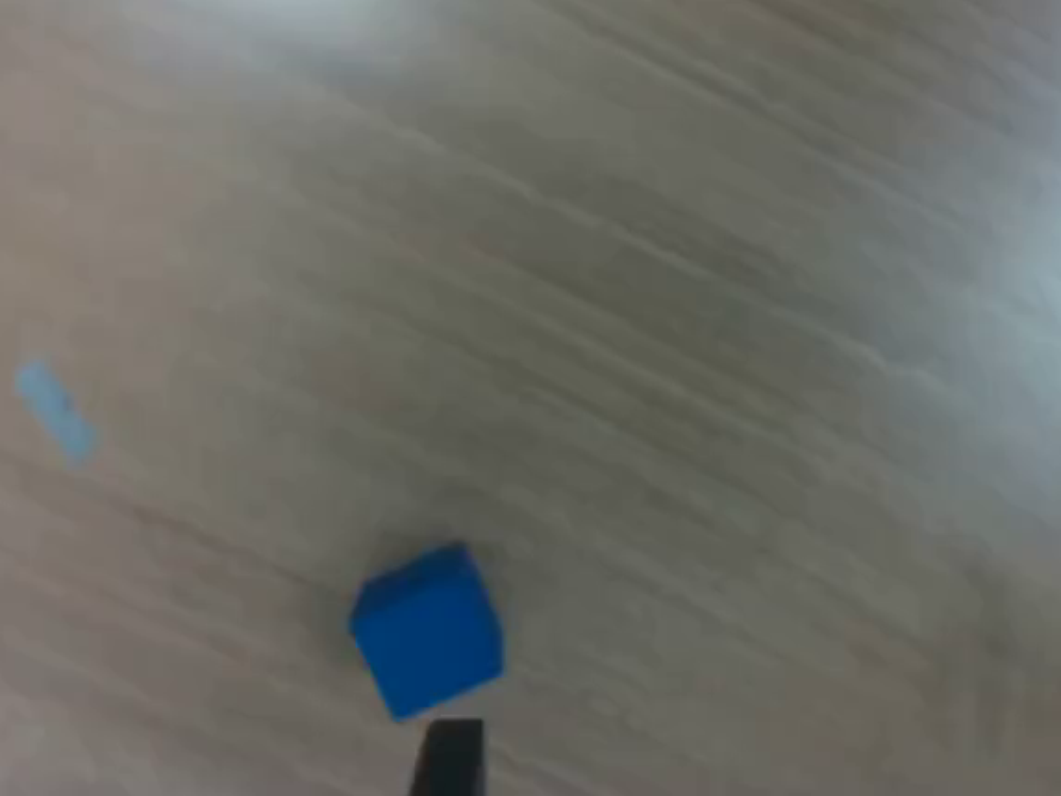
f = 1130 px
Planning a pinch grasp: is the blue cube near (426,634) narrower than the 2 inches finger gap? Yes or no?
Yes.
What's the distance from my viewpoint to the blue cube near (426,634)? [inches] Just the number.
9.5
